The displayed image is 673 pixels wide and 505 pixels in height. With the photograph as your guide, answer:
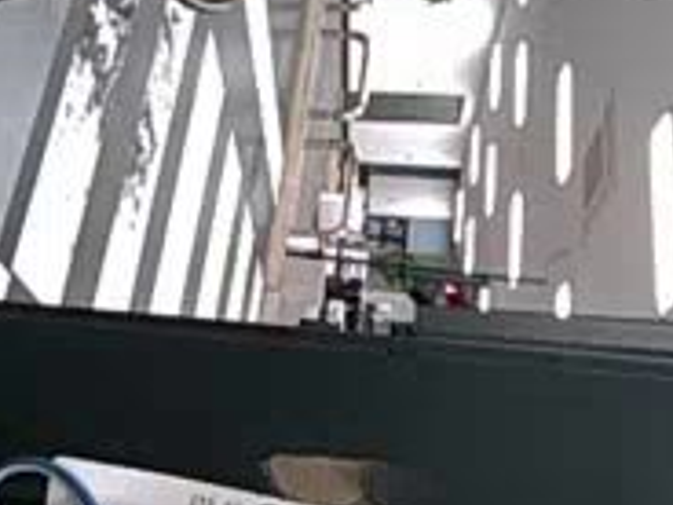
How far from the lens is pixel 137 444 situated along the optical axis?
1.449ft

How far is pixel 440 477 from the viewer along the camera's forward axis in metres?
0.438

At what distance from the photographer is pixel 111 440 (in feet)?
1.449

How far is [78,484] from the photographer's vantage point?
0.337 meters

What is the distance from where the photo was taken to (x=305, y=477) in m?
0.436
